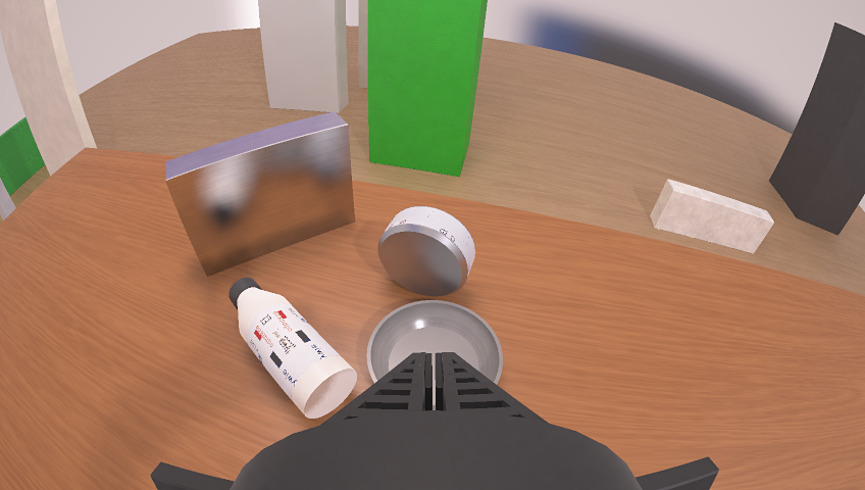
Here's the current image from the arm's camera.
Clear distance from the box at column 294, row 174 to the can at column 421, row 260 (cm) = 7.7
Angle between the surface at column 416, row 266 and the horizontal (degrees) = 90
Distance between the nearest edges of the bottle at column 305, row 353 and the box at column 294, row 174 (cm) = 6.0
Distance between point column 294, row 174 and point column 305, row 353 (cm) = 18.1
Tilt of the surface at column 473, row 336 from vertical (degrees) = 48
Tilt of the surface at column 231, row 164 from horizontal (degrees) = 90
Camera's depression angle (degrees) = 43
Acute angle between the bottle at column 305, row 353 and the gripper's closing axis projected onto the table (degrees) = 42
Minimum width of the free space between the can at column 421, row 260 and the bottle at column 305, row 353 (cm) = 8.9
